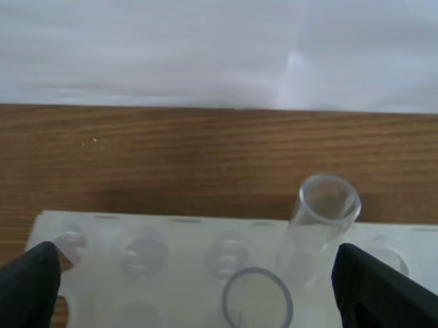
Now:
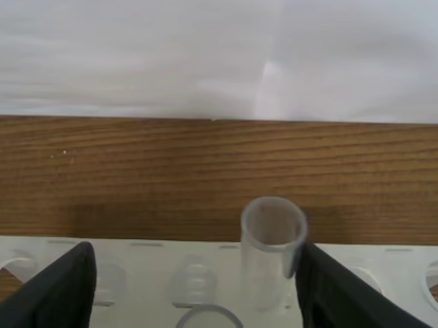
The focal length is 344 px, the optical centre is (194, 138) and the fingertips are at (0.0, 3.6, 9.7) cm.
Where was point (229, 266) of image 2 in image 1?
[260, 243]
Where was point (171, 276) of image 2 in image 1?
[207, 252]
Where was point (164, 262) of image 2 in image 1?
[201, 238]
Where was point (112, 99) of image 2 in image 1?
[139, 90]
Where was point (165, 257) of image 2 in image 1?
[202, 233]
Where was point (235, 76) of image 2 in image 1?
[258, 67]
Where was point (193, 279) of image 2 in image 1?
[225, 256]
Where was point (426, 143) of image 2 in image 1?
out of view
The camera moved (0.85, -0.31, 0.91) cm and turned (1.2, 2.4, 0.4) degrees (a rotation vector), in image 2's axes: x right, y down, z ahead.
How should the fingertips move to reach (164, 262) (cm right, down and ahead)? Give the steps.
Same point in image 1: (201, 238)
Lens distortion: small
Corrected for the turn = (201, 238) rotated by (-1.2, -2.4, -0.4) degrees = (187, 246)
Shift in x = 187 - 164 = 23 px
Pixels from centre = 187 - 194 = -7 px
Depth = (focal length · move right - pixels from centre · move ahead) / shift = (344 · 0.85 - (-7) · 0.91) / 23 = (292.4 - (-6.37)) / 23 = 298.77 / 23 = 13.0 cm
Right of the camera = (x - centre x) · depth / focal length = (164 - 194) · 13.0 / 344 = -1.1 cm
Down from the camera = (y - centre y) · depth / focal length = (262 - 138) · 13.0 / 344 = 4.7 cm
Offset = (right, down, depth) - fingertips = (-1.1, 4.7, 13.0) - (0.0, 3.6, 9.7) = (-1.1, 1.1, 3.3) cm
Would closing now pinch that exact spot? no
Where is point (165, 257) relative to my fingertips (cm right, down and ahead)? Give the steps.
Same point in image 1: (202, 233)
Lens distortion: small
Corrected for the turn = (202, 233) rotated by (-1.2, -2.4, -0.4) degrees = (188, 241)
Shift in x = 188 - 165 = 23 px
Pixels from centre = 188 - 194 = -6 px
Depth = (focal length · move right - pixels from centre · move ahead) / shift = (344 · 0.85 - (-6) · 0.91) / 23 = (292.4 - (-5.46)) / 23 = 297.86 / 23 = 13.0 cm
Right of the camera = (x - centre x) · depth / focal length = (165 - 194) · 13.0 / 344 = -1.1 cm
Down from the camera = (y - centre y) · depth / focal length = (257 - 138) · 13.0 / 344 = 4.5 cm
Offset = (right, down, depth) - fingertips = (-1.1, 4.5, 13.0) - (0.0, 3.6, 9.7) = (-1.1, 0.9, 3.3) cm
Would closing now pinch that exact spot? no
